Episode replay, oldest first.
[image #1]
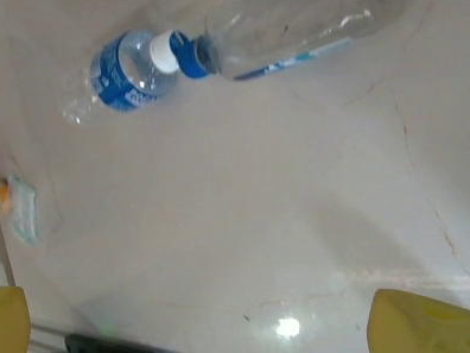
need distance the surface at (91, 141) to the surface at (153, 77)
17.3 centimetres.
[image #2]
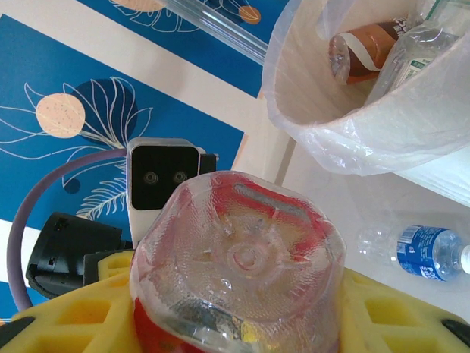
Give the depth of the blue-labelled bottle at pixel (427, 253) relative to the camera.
34.7 centimetres.
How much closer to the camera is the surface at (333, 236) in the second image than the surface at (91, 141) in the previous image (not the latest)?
44.2 centimetres.
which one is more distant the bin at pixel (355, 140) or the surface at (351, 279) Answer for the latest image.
The bin at pixel (355, 140).
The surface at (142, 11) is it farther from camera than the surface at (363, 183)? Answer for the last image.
Yes.
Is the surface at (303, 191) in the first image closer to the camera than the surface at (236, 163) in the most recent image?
Yes.
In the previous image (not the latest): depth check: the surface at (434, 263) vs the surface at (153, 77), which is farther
The surface at (153, 77).
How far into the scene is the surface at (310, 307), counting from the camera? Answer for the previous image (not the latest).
38.6 centimetres.
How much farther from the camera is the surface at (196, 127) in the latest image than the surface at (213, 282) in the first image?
34.6 centimetres.
